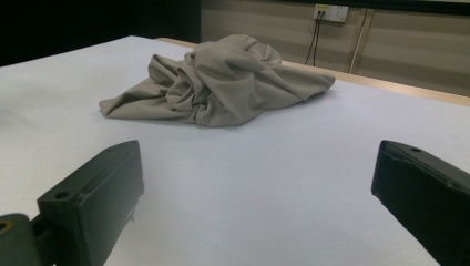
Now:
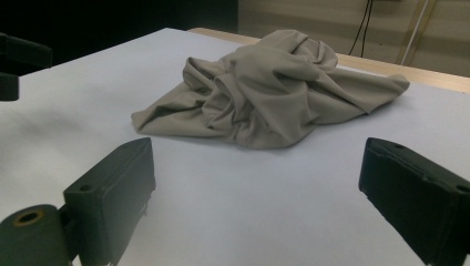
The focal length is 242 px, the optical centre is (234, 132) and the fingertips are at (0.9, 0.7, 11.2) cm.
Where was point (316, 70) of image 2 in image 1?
[261, 63]
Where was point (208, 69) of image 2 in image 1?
[172, 65]
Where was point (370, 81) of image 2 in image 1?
[305, 75]
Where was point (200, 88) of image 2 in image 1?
[164, 81]
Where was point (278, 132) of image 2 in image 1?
[230, 111]
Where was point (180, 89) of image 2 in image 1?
[145, 82]
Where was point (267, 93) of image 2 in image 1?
[221, 79]
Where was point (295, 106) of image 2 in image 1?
[244, 90]
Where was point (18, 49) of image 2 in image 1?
out of view
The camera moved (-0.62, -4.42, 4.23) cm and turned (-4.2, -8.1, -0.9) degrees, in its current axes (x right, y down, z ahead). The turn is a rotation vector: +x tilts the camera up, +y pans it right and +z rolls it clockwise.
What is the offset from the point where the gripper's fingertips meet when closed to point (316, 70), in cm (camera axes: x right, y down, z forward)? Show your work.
Match in image 1: (261, 63)
Lens distortion: small
Corrected for the turn = (261, 63) rotated by (4.2, 8.1, 0.9) degrees = (299, 42)
Shift in y = 42 - 70 = -28 px
Pixels from centre = 42 - 132 = -90 px
Depth = (focal length * move down - pixels from centre * move ahead) / shift = (242 * (-4.42) - (-90) * 4.23) / (-28) = (-1069.64 - (-380.7)) / (-28) = -688.94 / (-28) = 24.6 cm
Right of the camera = (x - centre x) * depth / focal length = (316 - 234) * 24.6 / 242 = 8.3 cm
Down from the camera = (y - centre y) * depth / focal length = (70 - 132) * 24.6 / 242 = -6.3 cm
From the fingertips = (right, down, depth) - fingertips = (8.3, -6.3, 24.6) - (0.9, 0.7, 11.2) = (7.4, -7.0, 13.4) cm
Would the fingertips close on that exact spot? no
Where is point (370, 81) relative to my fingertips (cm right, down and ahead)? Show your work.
Match in image 1: (305, 75)
Lens distortion: small
Corrected for the turn = (305, 75) rotated by (4.2, 8.1, 0.9) degrees = (347, 54)
Shift in y = 54 - 81 = -27 px
Pixels from centre = 54 - 132 = -78 px
Depth = (focal length * move down - pixels from centre * move ahead) / shift = (242 * (-4.42) - (-78) * 4.23) / (-27) = (-1069.64 - (-329.94)) / (-27) = -739.7 / (-27) = 27.4 cm
Right of the camera: about 15.6 cm
Down from the camera: about -5.9 cm
From the fingertips = (right, down, depth) - fingertips = (15.6, -5.9, 27.4) - (0.9, 0.7, 11.2) = (14.7, -6.6, 16.2) cm
Would the fingertips close on that exact spot? no
